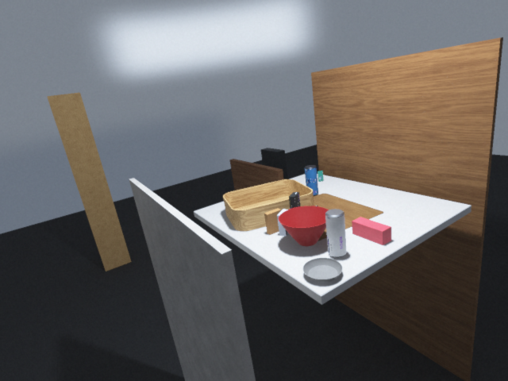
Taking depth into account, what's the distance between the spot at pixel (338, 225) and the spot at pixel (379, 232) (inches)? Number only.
6.0
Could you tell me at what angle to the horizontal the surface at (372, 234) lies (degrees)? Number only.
90
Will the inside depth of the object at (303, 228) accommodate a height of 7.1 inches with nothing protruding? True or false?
false
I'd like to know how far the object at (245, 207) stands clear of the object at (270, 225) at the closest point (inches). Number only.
1.6
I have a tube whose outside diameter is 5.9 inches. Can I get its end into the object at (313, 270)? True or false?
false
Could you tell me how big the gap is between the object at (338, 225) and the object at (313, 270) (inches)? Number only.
1.4
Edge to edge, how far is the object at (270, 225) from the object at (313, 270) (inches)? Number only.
9.8
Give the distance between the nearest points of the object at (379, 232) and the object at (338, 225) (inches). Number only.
3.8
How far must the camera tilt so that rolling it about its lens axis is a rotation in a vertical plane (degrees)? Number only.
18
